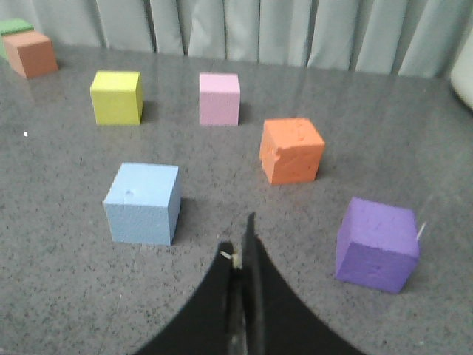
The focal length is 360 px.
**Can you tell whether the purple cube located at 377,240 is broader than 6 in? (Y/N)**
N.

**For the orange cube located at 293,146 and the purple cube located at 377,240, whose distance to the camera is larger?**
The orange cube.

